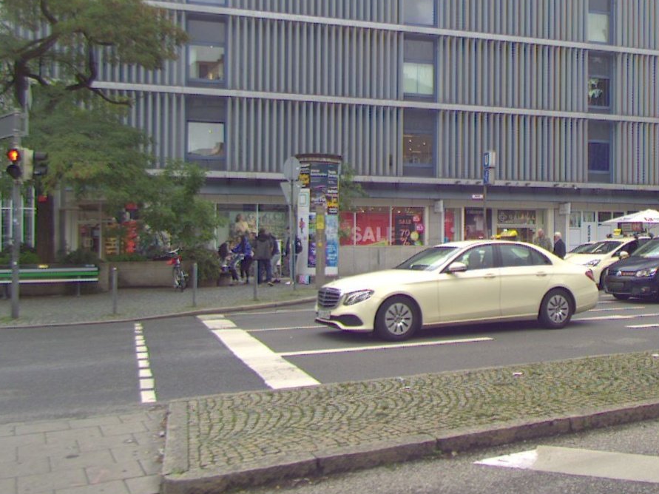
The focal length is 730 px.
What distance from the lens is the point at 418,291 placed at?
35.3 feet

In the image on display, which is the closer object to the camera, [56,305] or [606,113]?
[56,305]

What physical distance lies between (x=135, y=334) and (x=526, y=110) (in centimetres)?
3340

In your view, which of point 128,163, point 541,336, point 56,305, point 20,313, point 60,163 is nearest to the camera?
point 541,336

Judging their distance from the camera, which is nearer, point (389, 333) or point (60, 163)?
point (389, 333)

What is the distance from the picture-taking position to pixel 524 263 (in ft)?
37.8

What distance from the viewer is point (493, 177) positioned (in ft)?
131

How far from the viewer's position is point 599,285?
12070 mm

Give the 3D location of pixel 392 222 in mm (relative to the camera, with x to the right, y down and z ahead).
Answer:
(3746, -1355, 42565)

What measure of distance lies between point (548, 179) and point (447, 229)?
6634 millimetres

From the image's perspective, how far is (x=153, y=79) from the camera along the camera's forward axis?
37.7 m

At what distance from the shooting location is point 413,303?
10.8 meters

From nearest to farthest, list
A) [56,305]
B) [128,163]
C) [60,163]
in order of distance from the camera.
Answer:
1. [56,305]
2. [60,163]
3. [128,163]

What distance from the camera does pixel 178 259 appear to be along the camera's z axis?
881 inches

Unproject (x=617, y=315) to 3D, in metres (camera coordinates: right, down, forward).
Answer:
(5.26, 1.22, 12.76)

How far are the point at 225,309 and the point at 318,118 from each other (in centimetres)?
2512

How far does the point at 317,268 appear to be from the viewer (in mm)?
20805

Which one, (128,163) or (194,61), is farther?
(194,61)

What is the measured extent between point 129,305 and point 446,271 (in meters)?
7.63

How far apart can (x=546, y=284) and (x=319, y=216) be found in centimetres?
1002

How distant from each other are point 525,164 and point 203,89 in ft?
58.7

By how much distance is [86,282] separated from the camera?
20.3 metres

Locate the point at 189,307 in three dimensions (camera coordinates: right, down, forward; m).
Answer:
(-2.79, 1.18, 15.56)
